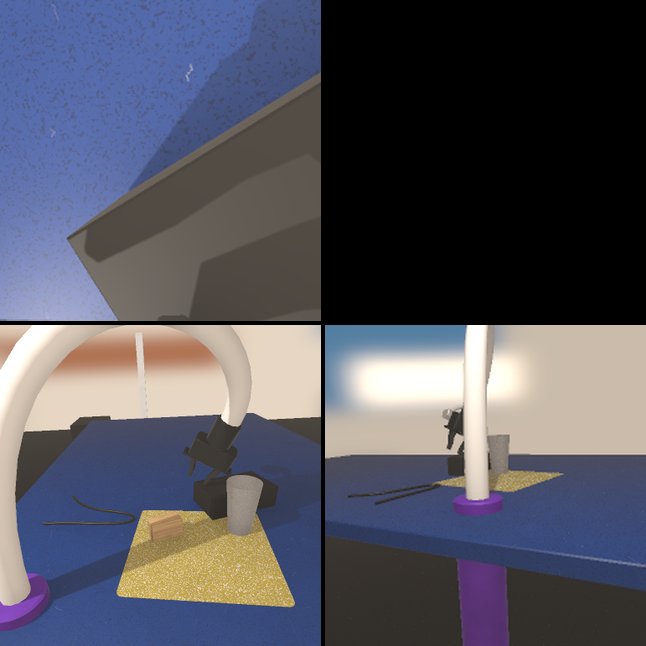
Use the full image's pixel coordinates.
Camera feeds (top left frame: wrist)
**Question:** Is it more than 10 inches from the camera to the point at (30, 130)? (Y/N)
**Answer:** N.

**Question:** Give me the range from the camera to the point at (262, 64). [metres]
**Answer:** That's 0.159 metres.

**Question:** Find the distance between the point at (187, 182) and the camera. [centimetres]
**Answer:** It's about 11.5 centimetres away.

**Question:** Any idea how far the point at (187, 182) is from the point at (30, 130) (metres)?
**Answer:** About 0.091 metres apart.

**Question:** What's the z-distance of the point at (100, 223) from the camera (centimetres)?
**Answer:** Close to 12.2 centimetres.

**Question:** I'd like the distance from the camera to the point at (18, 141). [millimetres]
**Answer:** Close to 185 millimetres.

